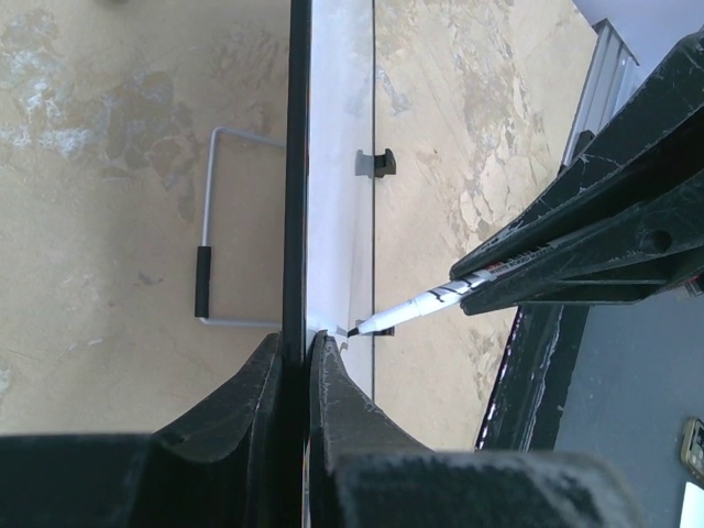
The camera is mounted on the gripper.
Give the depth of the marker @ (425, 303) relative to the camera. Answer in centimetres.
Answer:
21.5
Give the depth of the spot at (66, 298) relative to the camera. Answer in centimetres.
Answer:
30.0
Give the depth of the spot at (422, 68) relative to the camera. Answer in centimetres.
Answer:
50.8
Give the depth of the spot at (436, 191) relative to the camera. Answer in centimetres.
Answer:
50.0
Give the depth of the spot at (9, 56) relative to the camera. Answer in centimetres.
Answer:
29.4
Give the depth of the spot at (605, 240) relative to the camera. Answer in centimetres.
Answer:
17.3
